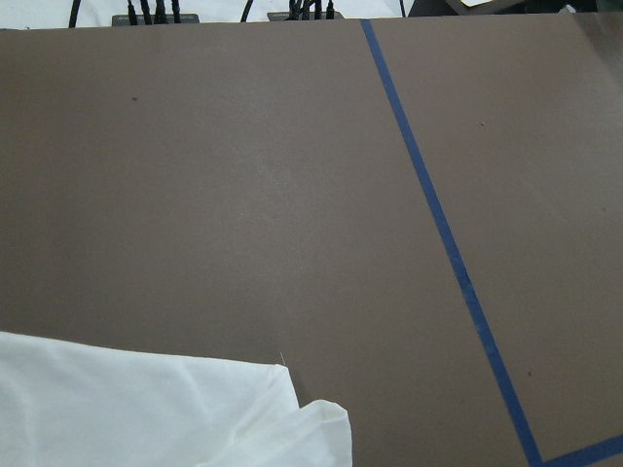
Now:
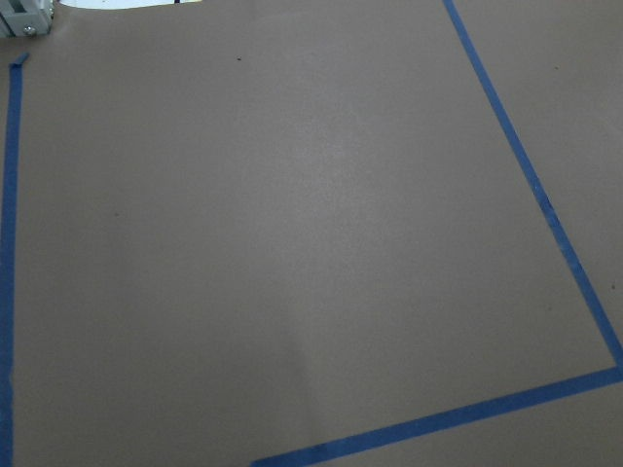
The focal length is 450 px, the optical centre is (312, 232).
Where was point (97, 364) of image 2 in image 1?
out of view
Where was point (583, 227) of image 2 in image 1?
[502, 304]
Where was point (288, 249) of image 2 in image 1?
[168, 333]
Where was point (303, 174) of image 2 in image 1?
[195, 239]
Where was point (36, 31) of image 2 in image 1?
out of view
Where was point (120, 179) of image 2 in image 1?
out of view
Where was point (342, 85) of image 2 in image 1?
[250, 132]
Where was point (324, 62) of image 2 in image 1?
[232, 105]
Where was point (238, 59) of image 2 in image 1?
[130, 96]
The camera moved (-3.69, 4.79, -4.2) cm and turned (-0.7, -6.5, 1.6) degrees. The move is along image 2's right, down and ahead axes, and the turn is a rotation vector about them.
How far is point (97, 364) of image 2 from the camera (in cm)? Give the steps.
Same point in image 1: out of view, so can't triangulate
Estimated depth: about 28.4 cm
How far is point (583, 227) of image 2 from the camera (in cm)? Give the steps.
Same point in image 1: (502, 304)
Lens distortion: small
Corrected for the turn = (502, 304) rotated by (0.7, 6.5, -1.6) degrees = (567, 296)
Parallax in y = 296 - 227 = 69 px
Pixels from centre = 296 - 232 = 64 px
Depth = (focal length * move down - pixels from centre * move ahead) / parallax = (450 * 4.79 - 64 * (-4.2)) / 69 = (2155.5 - (-268.8)) / 69 = 2424.3 / 69 = 35.1 cm
